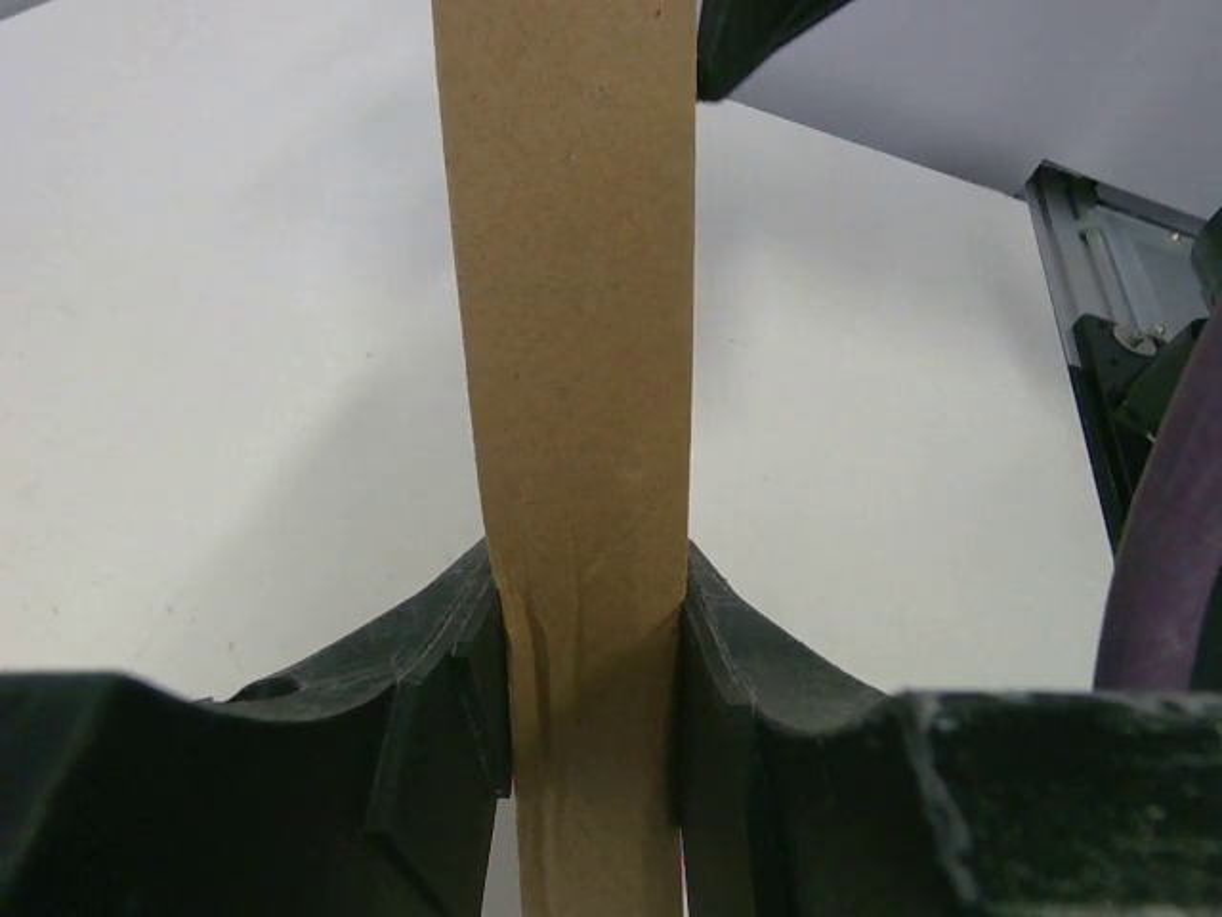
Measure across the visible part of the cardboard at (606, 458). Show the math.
Real size ≈ 2.8 cm
Endpoints: (478, 458), (688, 458)
Apparent size = 688 − 478 = 210 px
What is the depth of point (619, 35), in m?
0.08
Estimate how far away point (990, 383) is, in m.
0.45
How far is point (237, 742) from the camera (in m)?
0.04
